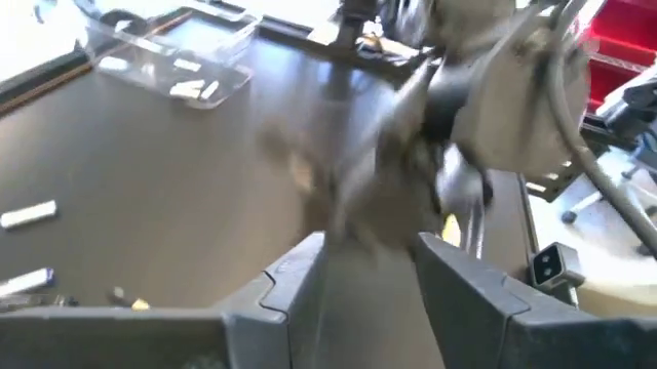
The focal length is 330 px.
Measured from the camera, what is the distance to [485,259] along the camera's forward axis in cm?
43.3

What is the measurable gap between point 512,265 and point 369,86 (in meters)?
0.437

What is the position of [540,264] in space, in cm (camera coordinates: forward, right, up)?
(41.4, 26.2, -9.6)

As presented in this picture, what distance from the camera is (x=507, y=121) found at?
163 millimetres

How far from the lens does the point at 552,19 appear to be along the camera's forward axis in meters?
0.165

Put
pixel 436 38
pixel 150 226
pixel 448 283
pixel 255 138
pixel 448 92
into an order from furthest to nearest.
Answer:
pixel 255 138 > pixel 150 226 > pixel 436 38 > pixel 448 92 > pixel 448 283

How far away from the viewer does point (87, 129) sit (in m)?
0.448

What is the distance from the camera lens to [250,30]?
1.753 feet

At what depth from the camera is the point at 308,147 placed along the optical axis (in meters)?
0.517

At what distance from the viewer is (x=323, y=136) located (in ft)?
1.781

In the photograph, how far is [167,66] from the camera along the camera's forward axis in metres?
0.500

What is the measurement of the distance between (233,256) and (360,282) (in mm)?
143

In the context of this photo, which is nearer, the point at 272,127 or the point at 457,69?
the point at 457,69

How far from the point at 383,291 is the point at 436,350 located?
7.8cm

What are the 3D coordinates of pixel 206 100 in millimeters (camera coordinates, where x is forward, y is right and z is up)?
(522, -197, 138)

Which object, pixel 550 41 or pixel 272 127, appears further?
pixel 272 127

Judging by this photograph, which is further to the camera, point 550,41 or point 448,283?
point 550,41

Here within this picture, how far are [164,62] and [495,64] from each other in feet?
1.614

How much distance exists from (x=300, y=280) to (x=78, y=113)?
545mm

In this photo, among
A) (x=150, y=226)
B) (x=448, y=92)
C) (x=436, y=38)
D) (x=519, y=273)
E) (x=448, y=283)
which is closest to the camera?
(x=448, y=283)

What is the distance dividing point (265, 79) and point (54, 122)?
1.086 feet

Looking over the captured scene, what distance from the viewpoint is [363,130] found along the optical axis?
1.899 ft

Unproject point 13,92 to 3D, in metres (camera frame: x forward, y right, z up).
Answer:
(0.454, -0.438, 0.132)
